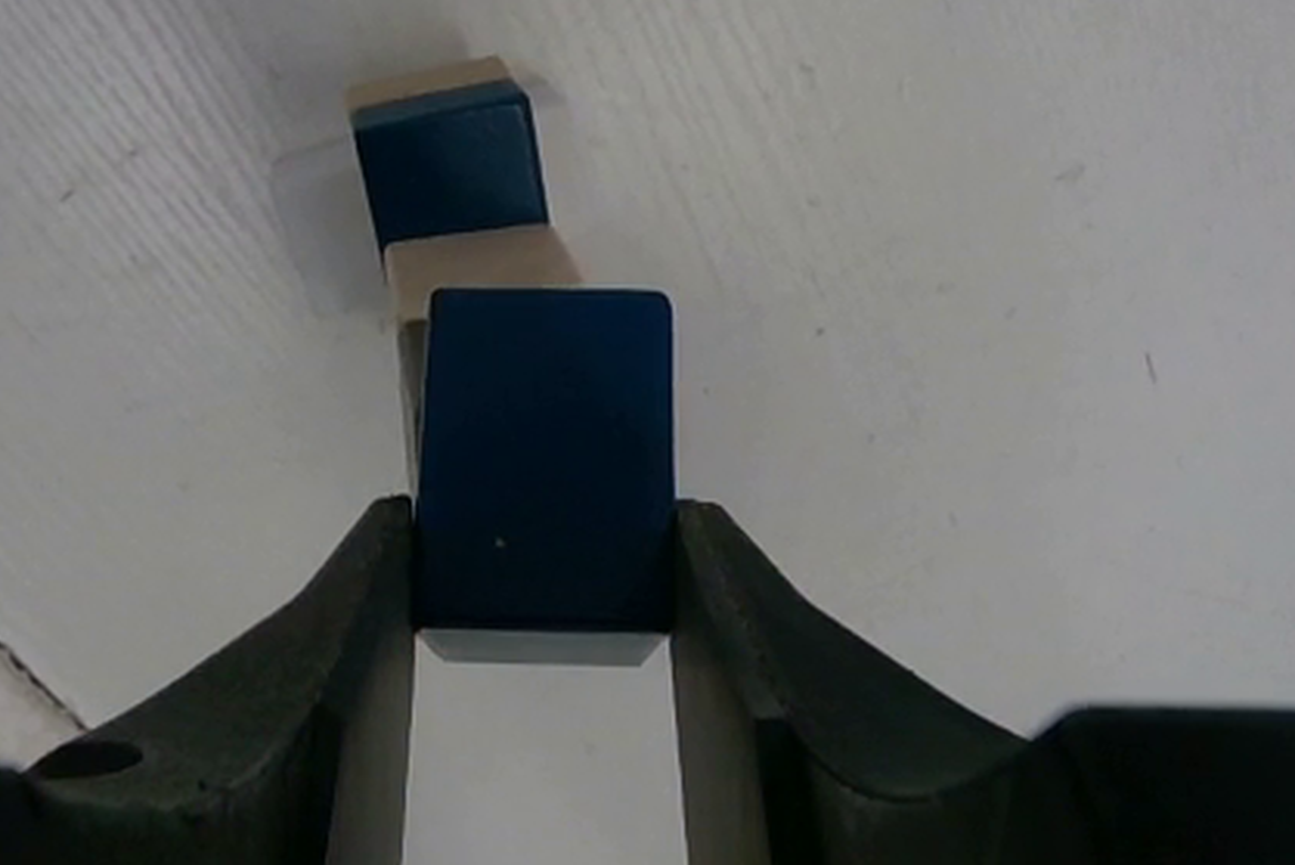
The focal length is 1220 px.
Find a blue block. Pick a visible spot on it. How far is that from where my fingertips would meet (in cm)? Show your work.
Where the fingertips would meet: at (555, 498), depth ≈ 14.9 cm
Blue block: at (546, 438), depth ≈ 14.4 cm
Forward = object depth − fingertip depth = 14.4 − 14.9 = -0.5 cm
Right of the fingertips ≈ -0.1 cm
Down from the fingertips ≈ -0.8 cm
Straight-line distance = √(forward² + right² + down²) = √((-0.5)² + (-0.1)² + (-0.8)²) = 0.9 cm
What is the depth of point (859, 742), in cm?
7.4
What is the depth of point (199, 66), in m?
0.227
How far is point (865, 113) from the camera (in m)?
0.260
